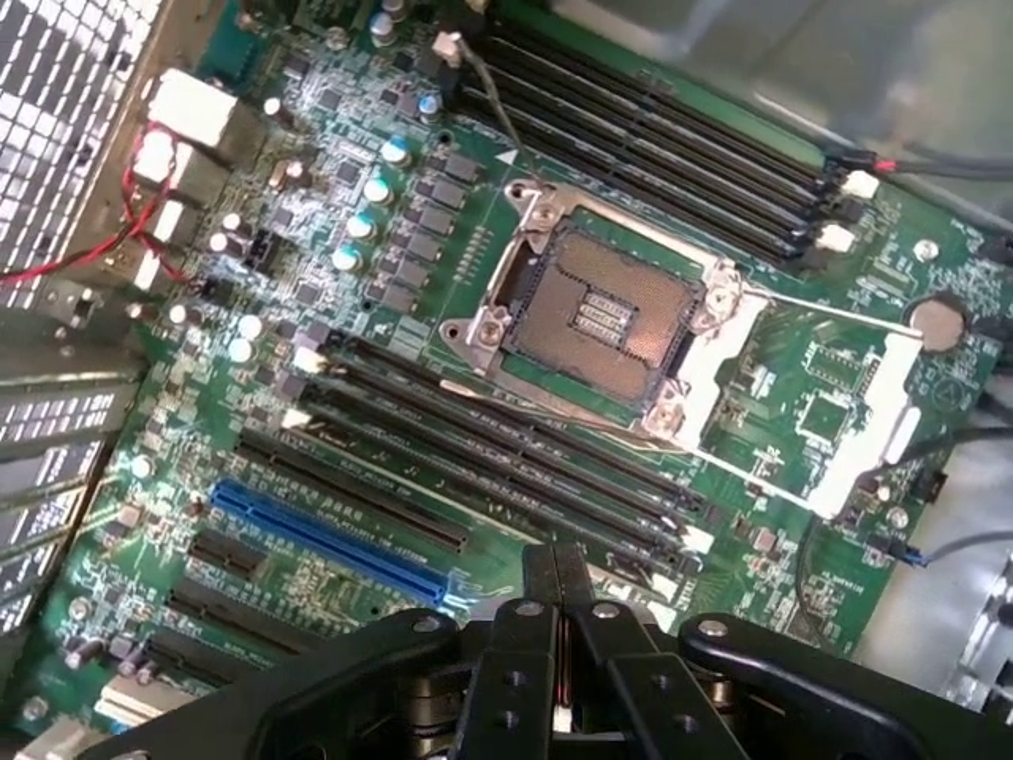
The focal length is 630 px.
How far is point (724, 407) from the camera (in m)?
0.230
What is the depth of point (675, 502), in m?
0.227
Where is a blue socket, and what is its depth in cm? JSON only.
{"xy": [326, 534], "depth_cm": 21.9}
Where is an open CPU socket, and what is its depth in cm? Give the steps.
Position in the image: (592, 311)
Endpoints: (497, 267), (716, 370)
Span in pixels = √((716 - 497)² + (370 - 267)²) = 242 px
True span ≈ 8.5 cm
Depth = focal length × true span / span in pixels = 630 × 8.5 / 242 = 22.1 cm
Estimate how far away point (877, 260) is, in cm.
22.8
